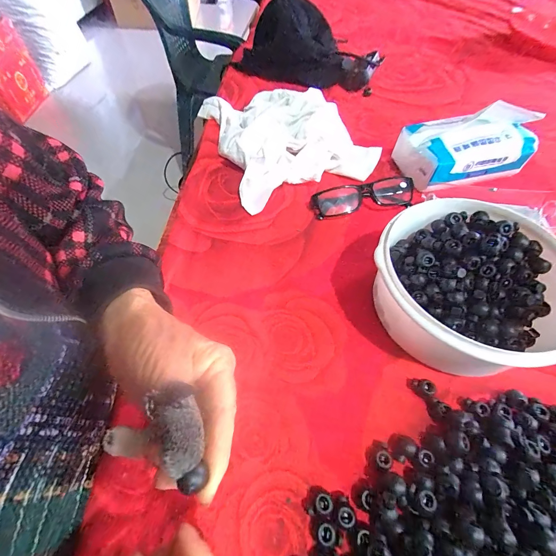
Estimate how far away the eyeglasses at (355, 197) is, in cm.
39.4
